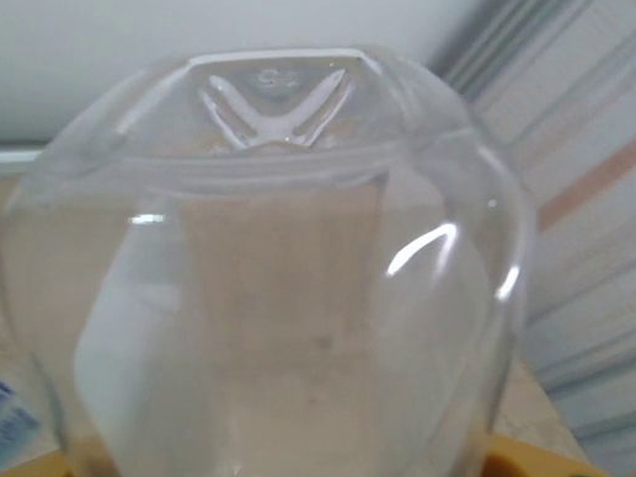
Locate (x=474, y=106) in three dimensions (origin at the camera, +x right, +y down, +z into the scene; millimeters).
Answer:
(250, -212, 792)

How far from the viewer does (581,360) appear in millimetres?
721

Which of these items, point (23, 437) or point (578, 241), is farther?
point (578, 241)

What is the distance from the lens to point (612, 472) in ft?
2.33

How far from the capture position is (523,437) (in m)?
0.63

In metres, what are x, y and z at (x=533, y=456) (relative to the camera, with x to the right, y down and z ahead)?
(0.031, 0.031, 0.069)

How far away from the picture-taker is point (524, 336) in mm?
782

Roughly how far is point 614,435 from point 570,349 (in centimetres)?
12.8

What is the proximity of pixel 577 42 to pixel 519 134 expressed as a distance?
13.9 cm

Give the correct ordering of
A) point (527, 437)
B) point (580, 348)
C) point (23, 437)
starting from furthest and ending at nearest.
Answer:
point (580, 348) → point (527, 437) → point (23, 437)

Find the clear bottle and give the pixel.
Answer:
[267, 303]

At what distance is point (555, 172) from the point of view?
71.5 centimetres

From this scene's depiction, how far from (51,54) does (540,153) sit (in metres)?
0.66

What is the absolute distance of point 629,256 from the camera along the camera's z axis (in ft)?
2.16

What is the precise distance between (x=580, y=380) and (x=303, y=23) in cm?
64.4

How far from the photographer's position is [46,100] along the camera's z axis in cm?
54.3

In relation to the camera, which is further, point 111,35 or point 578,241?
point 578,241

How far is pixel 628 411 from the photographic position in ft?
2.24
